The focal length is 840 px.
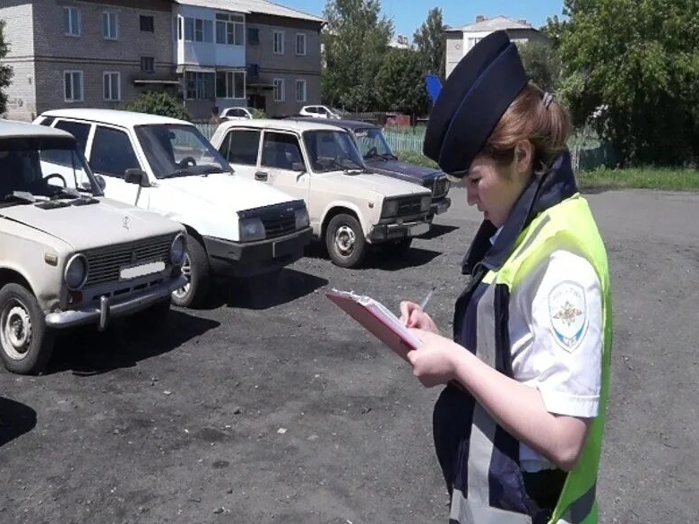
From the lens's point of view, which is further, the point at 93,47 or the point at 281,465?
the point at 93,47

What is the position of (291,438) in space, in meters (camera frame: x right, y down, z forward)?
(-0.38, 1.16, 5.49)

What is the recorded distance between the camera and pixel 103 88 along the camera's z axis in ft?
150

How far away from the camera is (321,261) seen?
38.9ft

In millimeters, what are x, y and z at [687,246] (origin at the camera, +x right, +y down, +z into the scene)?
(5687, -256, 14154)

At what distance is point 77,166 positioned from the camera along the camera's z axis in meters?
7.99

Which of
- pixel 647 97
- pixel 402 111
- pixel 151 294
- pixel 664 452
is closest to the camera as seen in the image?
pixel 664 452

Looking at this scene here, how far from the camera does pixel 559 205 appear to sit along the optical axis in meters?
1.91

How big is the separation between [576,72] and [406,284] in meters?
20.9

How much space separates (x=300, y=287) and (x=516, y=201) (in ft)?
27.1

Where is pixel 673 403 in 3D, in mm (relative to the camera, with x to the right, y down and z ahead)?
(2475, 1082, 6432)

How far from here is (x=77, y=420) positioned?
5670 mm

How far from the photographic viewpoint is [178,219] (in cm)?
885

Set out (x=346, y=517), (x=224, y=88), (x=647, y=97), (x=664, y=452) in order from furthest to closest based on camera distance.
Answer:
(x=224, y=88)
(x=647, y=97)
(x=664, y=452)
(x=346, y=517)

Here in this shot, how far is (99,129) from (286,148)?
119 inches

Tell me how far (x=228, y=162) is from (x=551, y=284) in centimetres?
1015

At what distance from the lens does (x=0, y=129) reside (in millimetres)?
7359

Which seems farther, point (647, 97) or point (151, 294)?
point (647, 97)

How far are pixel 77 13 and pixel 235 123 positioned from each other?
3594 cm

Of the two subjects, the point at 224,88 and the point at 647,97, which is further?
the point at 224,88

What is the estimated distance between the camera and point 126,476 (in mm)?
4852

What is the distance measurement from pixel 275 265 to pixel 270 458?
4223mm

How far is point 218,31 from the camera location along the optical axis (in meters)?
52.2
